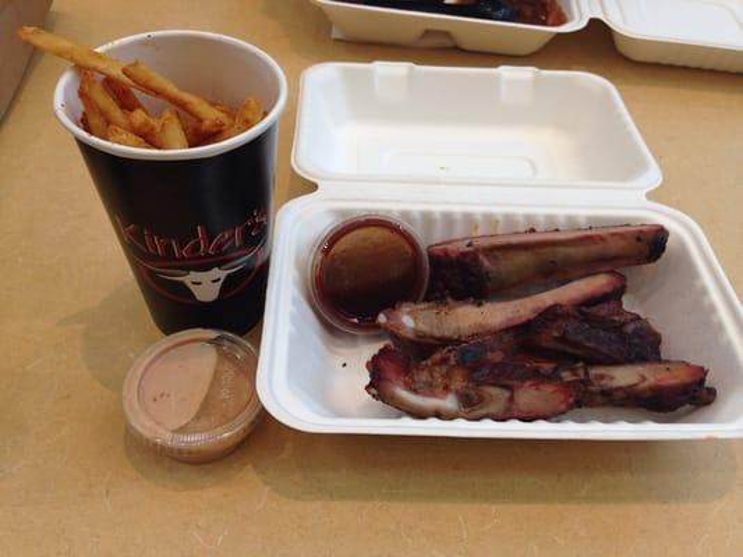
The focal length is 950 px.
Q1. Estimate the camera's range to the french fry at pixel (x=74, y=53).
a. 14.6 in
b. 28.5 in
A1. a.

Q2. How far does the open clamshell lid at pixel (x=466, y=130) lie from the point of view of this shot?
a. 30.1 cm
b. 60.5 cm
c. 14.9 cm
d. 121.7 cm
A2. b.

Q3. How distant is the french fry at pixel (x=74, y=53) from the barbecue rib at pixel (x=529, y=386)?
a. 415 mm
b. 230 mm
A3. b.

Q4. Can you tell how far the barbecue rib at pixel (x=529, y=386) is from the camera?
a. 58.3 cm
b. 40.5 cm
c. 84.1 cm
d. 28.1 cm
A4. b.

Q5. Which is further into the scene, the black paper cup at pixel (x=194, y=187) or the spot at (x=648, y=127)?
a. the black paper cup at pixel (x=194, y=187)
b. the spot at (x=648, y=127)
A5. b.

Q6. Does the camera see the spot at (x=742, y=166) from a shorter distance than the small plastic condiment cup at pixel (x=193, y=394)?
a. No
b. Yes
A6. a.

